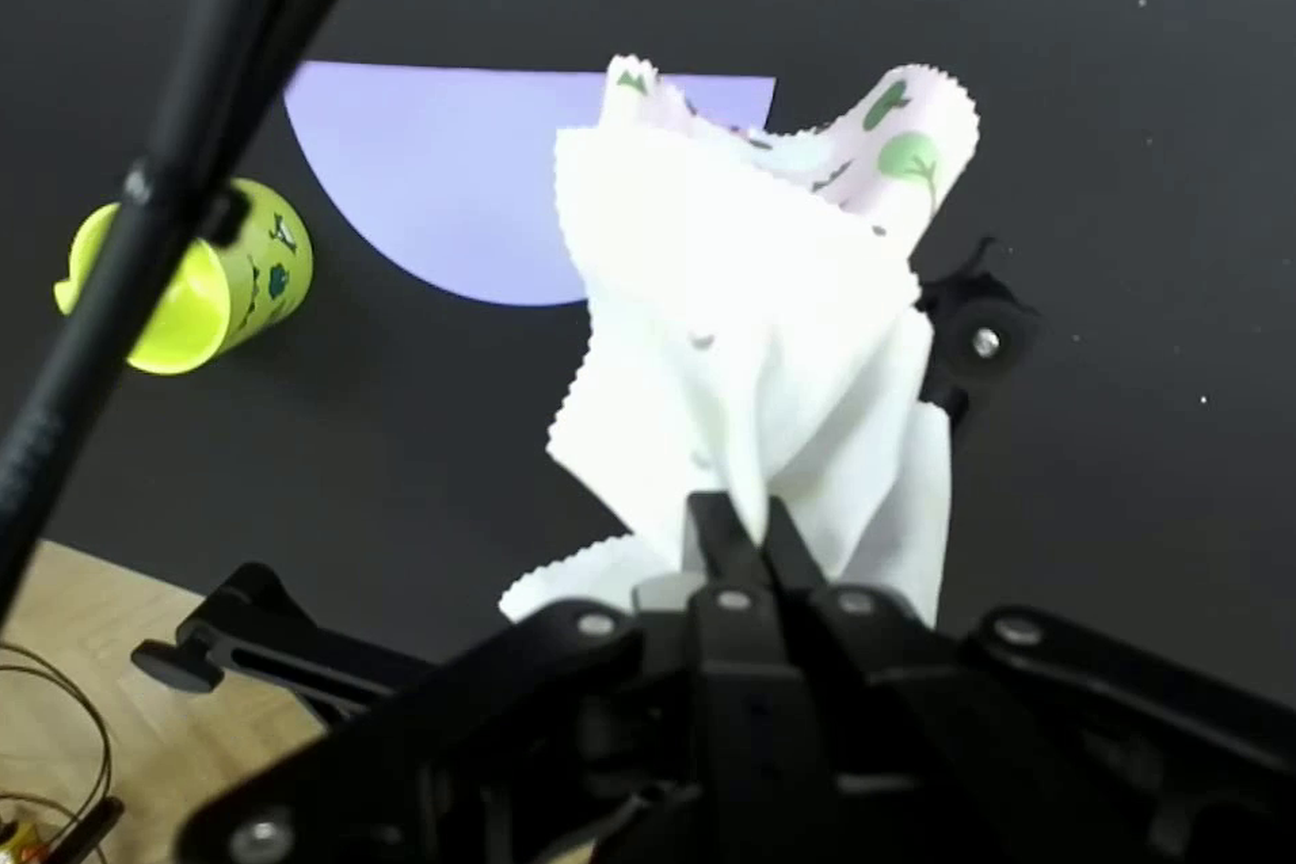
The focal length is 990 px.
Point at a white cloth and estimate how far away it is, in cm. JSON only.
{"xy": [739, 231], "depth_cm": 17.8}
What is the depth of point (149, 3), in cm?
53.1
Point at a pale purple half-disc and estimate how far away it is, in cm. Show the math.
Pixel: (426, 140)
Opposite edges: (435, 286), (445, 67)
Apparent size = sqrt((445 - 435)^2 + (286 - 67)^2) = 219 px
Real size ≈ 11.4 cm
Distance from the camera = focal length * real size / apparent size = 990 * 11.4 / 219 = 51.5 cm
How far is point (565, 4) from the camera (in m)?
0.49
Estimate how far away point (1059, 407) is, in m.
0.51
